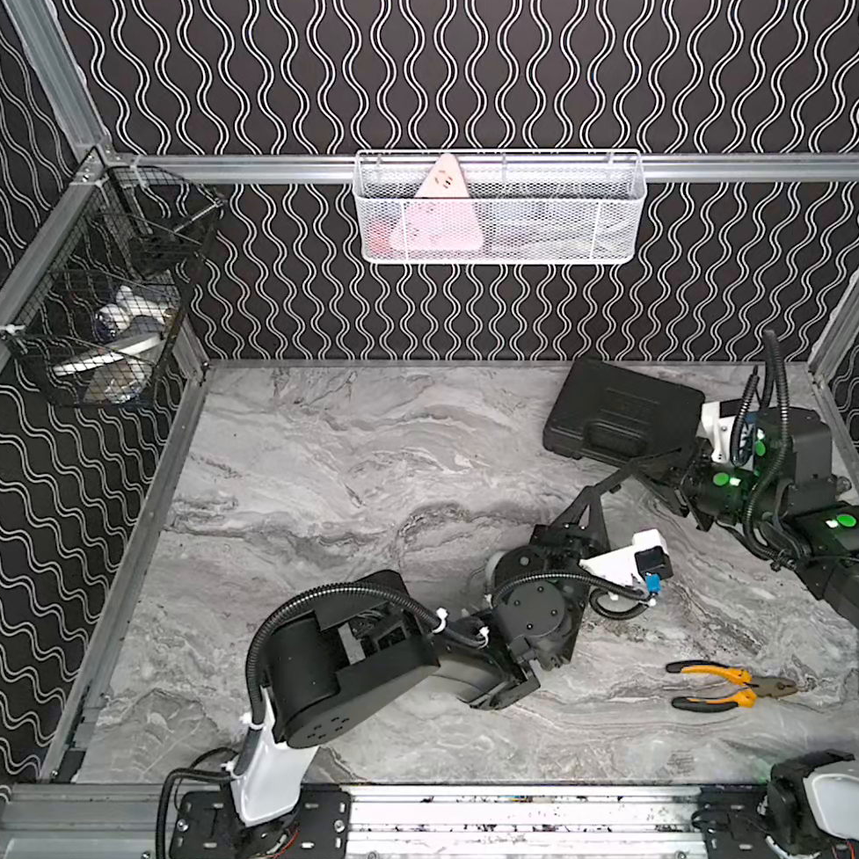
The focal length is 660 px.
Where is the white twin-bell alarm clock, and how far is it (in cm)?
(539, 615), 63.5 cm
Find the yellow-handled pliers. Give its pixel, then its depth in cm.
(752, 685), 86.0 cm
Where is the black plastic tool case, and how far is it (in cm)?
(602, 412), 109.0 cm
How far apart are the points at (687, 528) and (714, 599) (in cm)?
11.6
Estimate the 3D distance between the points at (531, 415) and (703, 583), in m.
0.397
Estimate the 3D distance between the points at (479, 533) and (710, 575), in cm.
34.7
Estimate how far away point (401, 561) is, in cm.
97.7
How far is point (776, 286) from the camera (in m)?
1.140
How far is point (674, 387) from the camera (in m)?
1.112
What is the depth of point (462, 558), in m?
0.982
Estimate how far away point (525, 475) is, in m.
1.082
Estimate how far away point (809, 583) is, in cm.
57.8
